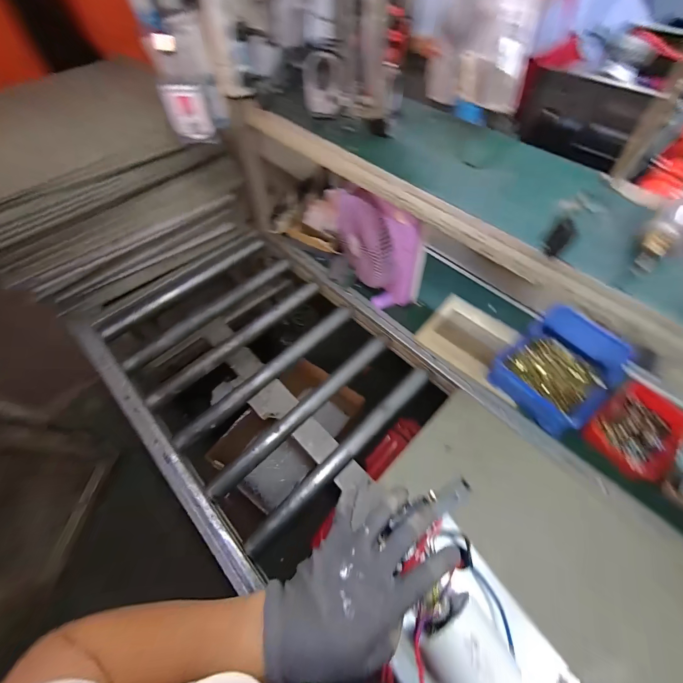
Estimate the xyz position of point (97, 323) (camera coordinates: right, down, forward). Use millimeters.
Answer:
(-821, -61, 1053)

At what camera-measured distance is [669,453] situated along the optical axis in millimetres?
679

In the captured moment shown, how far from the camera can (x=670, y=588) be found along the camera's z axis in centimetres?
57.7

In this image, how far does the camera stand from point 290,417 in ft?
2.61

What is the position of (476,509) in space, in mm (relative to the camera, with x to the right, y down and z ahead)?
(300, 372, 694)

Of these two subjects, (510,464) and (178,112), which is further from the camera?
(510,464)

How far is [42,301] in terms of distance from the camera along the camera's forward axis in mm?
902

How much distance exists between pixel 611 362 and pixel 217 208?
1209mm

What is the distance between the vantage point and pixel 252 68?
2.481ft

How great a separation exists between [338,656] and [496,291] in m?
0.94

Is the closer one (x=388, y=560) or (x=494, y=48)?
(x=388, y=560)

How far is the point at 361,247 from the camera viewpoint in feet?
2.73

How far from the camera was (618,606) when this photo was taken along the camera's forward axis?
594mm

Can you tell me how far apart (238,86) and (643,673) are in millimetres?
1443

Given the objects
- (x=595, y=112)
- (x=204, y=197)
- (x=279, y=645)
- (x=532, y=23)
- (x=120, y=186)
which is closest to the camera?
(x=279, y=645)

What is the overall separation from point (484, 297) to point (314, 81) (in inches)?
28.21

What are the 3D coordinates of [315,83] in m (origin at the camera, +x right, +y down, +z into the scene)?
(-0.056, -0.566, 0.687)

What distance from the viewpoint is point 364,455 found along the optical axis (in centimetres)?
112.2

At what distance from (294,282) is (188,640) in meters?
1.26

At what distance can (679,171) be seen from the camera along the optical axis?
2.138ft

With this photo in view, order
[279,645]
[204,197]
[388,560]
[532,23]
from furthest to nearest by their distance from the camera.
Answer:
[204,197], [532,23], [388,560], [279,645]

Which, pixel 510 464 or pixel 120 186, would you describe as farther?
pixel 120 186

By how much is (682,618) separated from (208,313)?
4.147 feet
